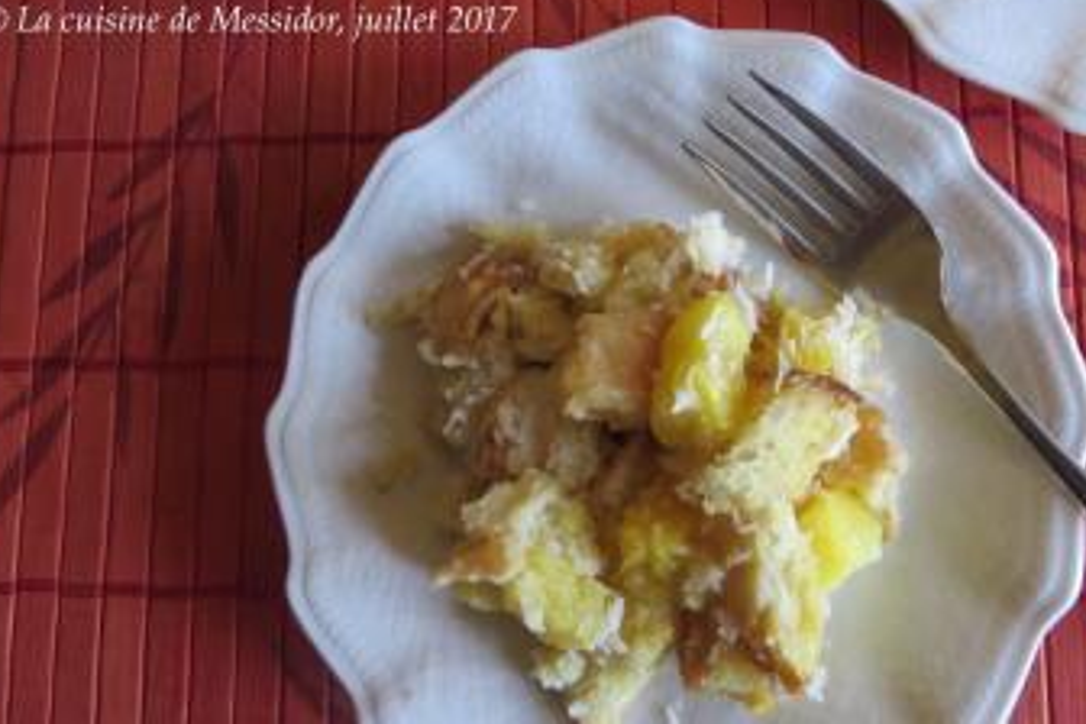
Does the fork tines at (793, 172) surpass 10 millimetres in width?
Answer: Yes
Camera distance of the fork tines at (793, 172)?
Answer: 47.8 centimetres
